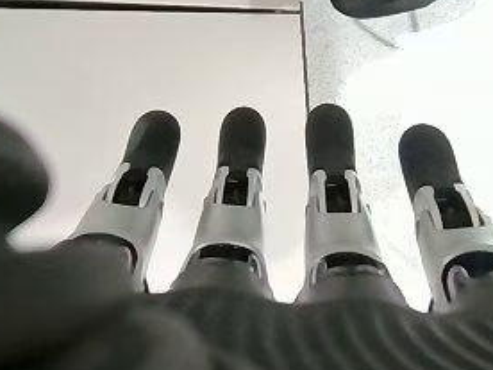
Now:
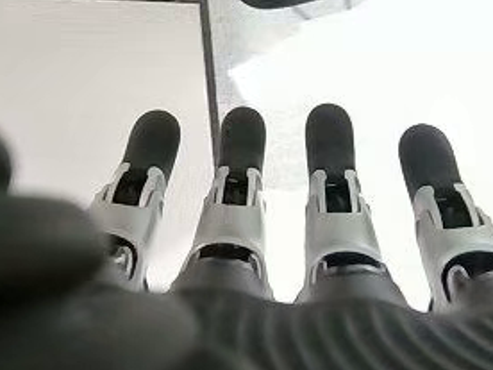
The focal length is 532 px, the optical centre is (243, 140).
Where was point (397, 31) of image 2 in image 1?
out of view
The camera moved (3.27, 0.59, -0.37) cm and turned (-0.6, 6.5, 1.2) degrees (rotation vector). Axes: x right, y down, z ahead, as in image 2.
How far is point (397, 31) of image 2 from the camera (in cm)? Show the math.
Same point in image 1: out of view, so can't triangulate
Estimated depth ~ 54.9 cm
